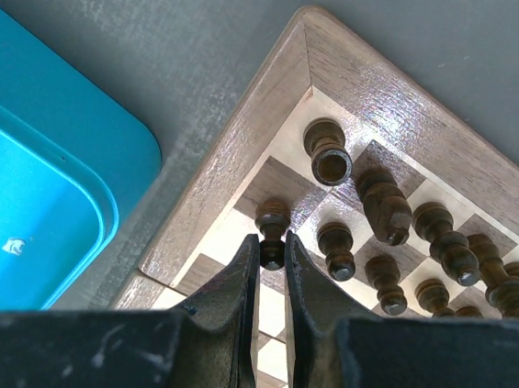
Rotate the picture 90 degrees anticlockwise: which edge, bottom or top, is the dark pawn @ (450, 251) now closer to?
Options: bottom | top
top
Is the horizontal gap from the dark pawn to the left edge bigger than half the image width?
Options: no | yes
yes
